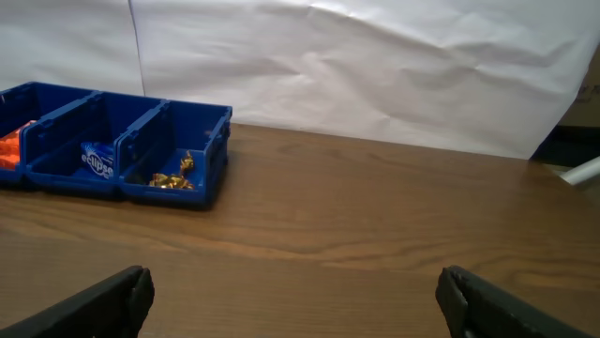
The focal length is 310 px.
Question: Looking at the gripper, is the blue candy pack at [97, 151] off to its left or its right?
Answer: left

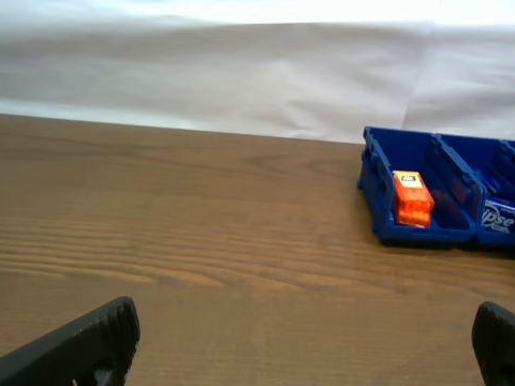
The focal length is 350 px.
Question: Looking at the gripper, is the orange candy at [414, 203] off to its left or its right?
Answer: right

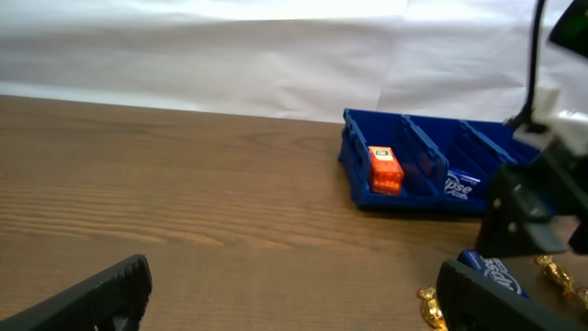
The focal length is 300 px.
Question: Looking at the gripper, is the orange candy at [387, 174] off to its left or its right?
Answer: right

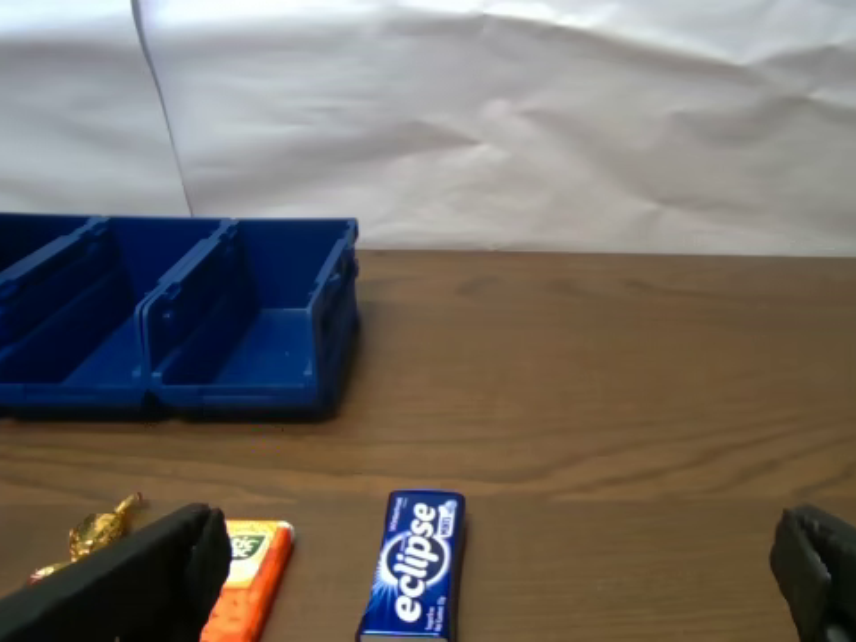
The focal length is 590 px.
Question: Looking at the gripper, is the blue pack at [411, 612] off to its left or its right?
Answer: left

